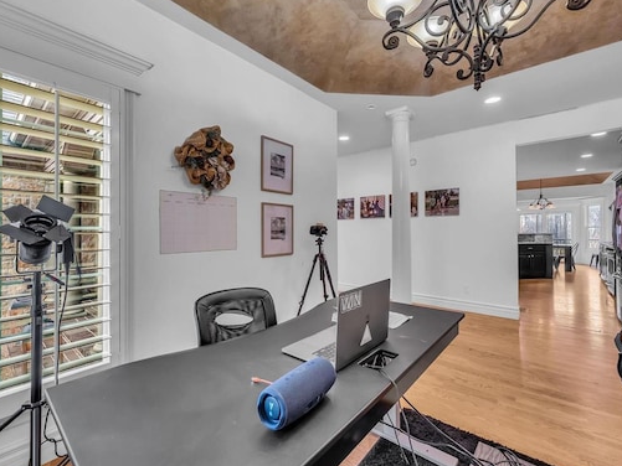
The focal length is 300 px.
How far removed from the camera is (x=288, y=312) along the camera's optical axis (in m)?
2.99

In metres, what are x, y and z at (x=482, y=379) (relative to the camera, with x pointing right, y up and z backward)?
(1.39, -1.18, -2.40)

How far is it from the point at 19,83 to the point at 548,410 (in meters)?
3.66

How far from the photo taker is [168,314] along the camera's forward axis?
207cm

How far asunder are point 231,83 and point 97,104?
1014 mm

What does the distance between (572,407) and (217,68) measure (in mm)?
3555

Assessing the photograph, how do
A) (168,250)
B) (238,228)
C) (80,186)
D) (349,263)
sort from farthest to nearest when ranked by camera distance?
(349,263) → (238,228) → (168,250) → (80,186)

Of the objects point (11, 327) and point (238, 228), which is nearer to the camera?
point (11, 327)

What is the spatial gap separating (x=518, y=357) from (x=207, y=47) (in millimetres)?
3812

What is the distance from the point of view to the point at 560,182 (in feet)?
26.4

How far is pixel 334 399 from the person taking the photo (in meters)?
0.85

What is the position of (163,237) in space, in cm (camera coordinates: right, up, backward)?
(-99, -3, -205)

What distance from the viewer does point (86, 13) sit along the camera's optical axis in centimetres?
171

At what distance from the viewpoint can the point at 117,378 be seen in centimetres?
101

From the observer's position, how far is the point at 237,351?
1223mm

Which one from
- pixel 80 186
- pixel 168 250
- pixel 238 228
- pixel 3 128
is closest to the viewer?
pixel 3 128

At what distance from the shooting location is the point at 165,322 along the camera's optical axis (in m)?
2.06

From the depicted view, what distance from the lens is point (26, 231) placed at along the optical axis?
1.16 meters

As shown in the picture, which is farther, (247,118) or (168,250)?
(247,118)

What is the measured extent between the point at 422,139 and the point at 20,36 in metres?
4.52

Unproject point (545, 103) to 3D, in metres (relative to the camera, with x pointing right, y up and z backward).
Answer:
(2.64, 1.46, -3.25)

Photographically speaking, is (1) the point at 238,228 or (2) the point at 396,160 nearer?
(1) the point at 238,228

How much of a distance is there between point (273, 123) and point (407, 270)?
7.44ft
